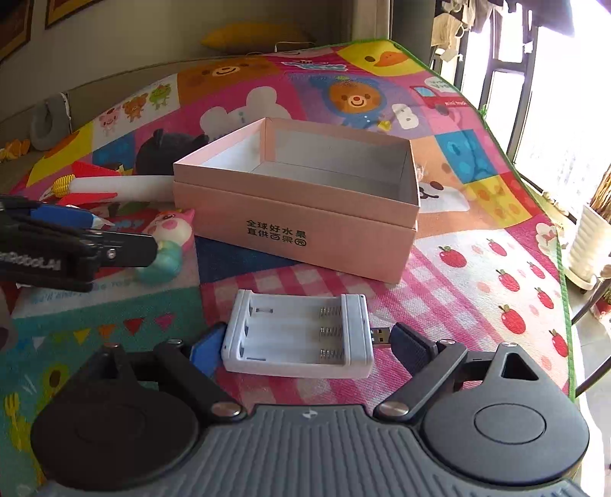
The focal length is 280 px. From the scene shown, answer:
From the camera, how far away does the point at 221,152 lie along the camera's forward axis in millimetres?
269

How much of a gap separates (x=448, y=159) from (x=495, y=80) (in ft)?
9.493

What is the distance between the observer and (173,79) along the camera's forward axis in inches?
16.89

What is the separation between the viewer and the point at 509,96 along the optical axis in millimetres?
1881

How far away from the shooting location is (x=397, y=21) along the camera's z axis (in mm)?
700

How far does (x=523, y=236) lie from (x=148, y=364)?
444mm

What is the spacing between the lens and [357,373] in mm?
110

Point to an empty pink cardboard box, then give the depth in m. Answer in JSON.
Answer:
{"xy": [302, 233], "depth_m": 0.215}

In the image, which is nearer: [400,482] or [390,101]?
[400,482]

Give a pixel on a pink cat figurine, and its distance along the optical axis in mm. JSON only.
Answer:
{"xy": [168, 245], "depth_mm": 186}

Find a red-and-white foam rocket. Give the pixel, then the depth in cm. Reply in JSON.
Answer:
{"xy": [126, 187], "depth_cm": 24.8}

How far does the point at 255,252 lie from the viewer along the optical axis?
235 millimetres

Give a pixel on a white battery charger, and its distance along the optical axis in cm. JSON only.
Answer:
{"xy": [298, 337], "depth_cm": 12.2}

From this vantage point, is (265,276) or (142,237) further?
(265,276)

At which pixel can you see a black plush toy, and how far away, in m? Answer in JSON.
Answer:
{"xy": [160, 153], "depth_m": 0.286}

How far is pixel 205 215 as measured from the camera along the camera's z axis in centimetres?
22.7

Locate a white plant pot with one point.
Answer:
[584, 245]

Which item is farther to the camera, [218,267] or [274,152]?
[274,152]

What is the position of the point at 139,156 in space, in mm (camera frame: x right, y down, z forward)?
(-200, -118, 278)

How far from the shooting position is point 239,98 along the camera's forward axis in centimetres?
40.8

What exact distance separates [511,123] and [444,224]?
2699 mm

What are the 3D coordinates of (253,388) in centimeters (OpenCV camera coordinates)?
(-3.0, 7.1, 14.2)
